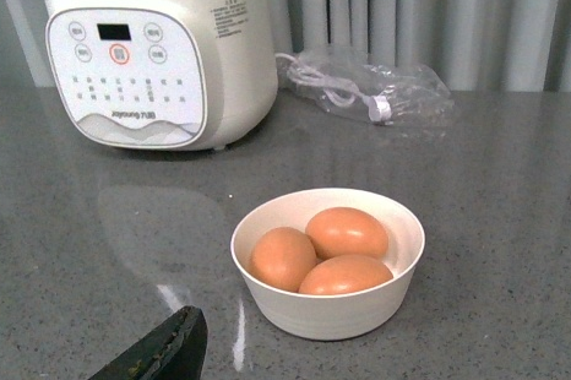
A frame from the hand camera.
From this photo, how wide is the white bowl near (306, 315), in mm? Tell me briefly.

About 114 mm, judging by the image.

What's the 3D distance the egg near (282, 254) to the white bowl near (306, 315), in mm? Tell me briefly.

Somewhere around 47 mm.

